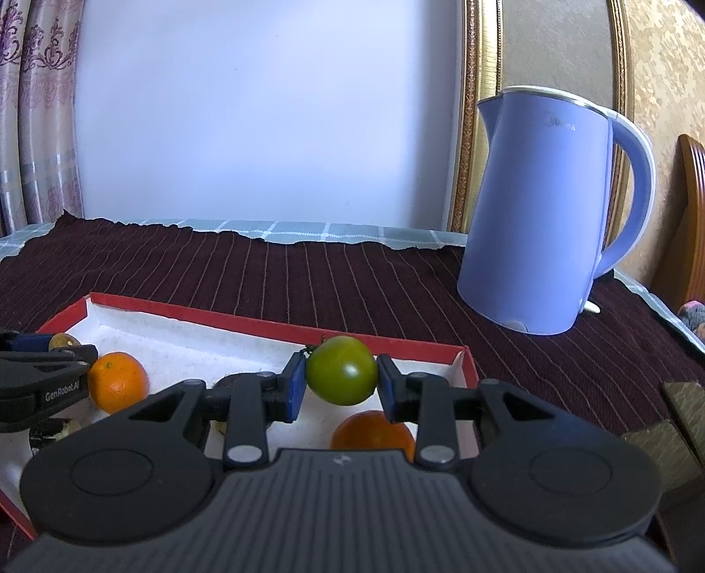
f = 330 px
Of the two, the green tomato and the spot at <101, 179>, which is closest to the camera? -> green tomato
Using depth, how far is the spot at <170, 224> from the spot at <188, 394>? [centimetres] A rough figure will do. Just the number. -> 52
